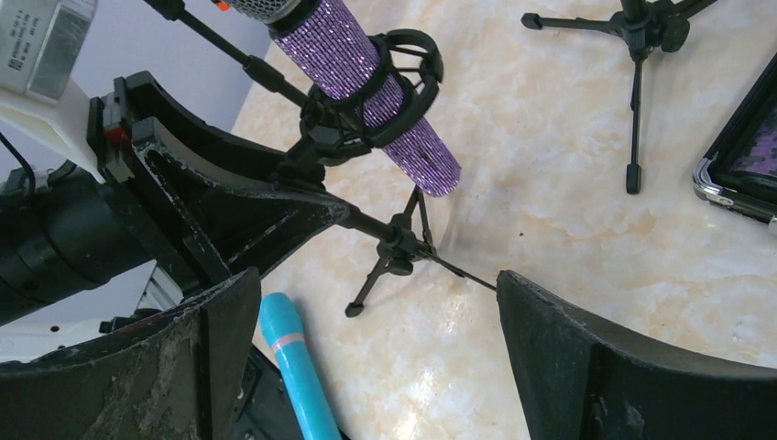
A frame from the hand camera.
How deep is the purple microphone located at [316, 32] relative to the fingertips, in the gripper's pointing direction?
11.3 centimeters.

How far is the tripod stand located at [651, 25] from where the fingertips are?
28.4 centimeters.

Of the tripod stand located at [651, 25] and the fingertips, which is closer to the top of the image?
The tripod stand located at [651, 25].

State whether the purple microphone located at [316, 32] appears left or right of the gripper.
Left.

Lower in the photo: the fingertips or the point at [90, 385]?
The point at [90, 385].

